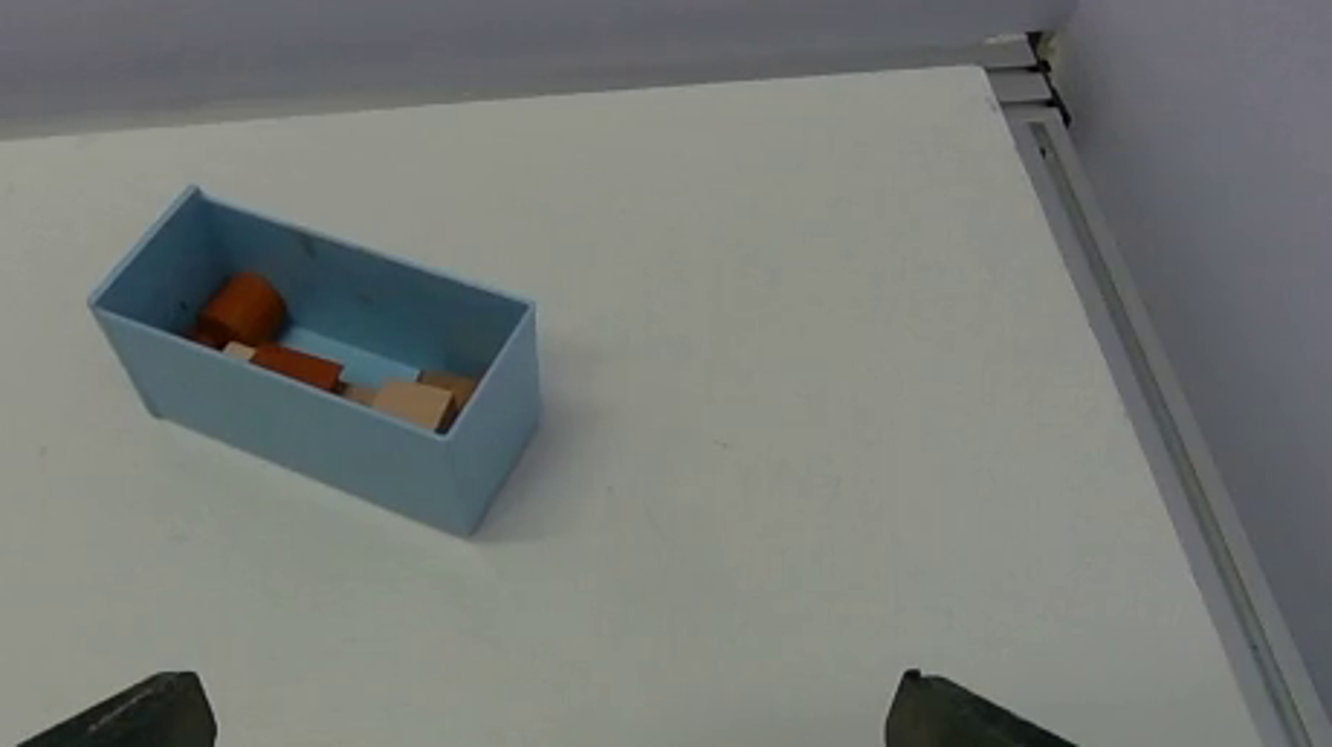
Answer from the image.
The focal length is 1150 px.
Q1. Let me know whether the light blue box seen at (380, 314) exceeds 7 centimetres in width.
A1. Yes.

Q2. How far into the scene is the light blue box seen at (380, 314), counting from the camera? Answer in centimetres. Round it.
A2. About 50 centimetres.

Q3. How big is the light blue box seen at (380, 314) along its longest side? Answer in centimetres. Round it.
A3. About 18 centimetres.

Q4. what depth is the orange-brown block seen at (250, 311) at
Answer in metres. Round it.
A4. About 0.51 metres.

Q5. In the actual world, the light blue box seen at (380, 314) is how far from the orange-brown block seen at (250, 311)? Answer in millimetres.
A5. About 62 millimetres.

